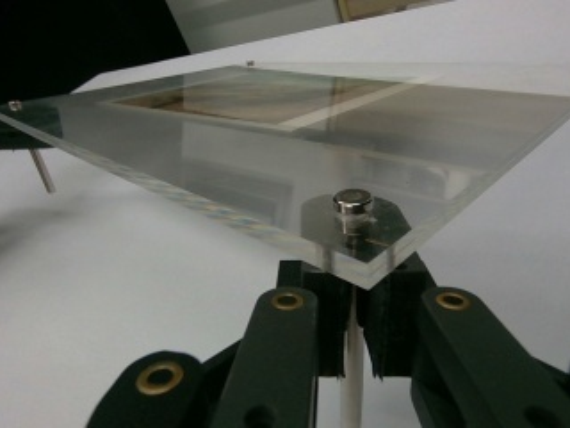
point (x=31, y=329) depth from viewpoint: 8.8 inches.
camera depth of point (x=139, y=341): 7.4 inches.
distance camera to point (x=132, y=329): 7.7 inches.
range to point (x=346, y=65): 13.5 inches.
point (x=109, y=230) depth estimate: 10.8 inches.
